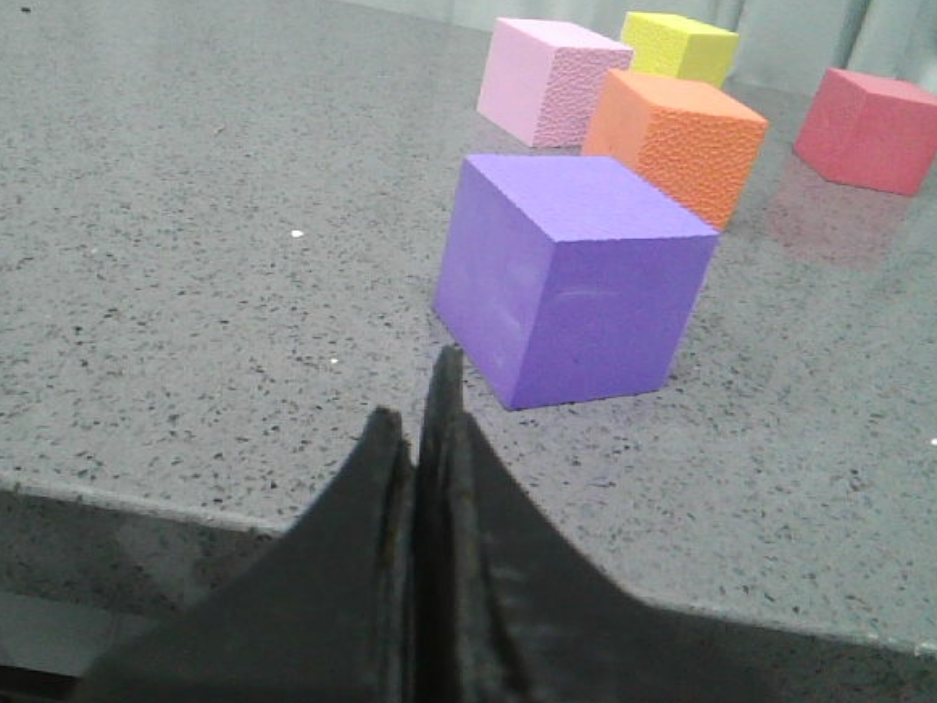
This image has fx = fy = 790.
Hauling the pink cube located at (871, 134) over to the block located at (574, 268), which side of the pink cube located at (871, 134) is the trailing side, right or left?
Right.
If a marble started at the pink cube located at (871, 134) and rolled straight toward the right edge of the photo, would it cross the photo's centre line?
No.
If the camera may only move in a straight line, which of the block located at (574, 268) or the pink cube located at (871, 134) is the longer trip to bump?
The pink cube.
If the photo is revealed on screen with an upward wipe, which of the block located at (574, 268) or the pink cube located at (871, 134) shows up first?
The block.
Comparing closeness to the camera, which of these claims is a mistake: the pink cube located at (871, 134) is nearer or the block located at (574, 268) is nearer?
The pink cube is nearer.
